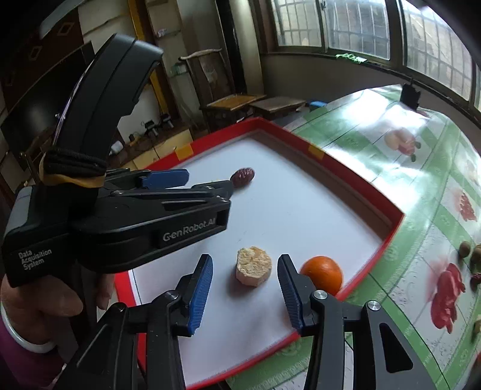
[request] Am I right that the slice at <254, 263> is wider than 6 centimetres?
[reply] No.
[request] Please determine how far apart the brown fruit at <243, 176> and the orange at <324, 272> are. No need to be exact. Say it as you would aloud.
[reply] Fourteen centimetres.
[request] The brown fruit at <243, 176> or the orange at <324, 272>: which one is farther away from the camera?
[reply] The brown fruit.
